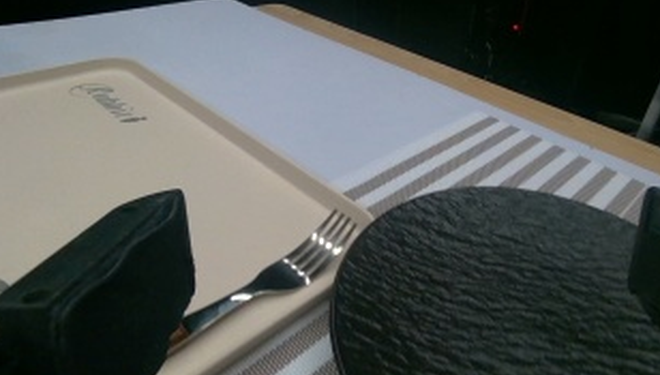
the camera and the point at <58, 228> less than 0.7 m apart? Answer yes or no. yes
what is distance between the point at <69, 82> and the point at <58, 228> roughly 0.226 m
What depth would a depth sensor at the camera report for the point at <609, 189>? roughly 0.343 m
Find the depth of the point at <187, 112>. roughly 0.414 m
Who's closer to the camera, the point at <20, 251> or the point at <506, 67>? the point at <20, 251>
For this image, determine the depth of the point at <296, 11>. roughly 0.739 m
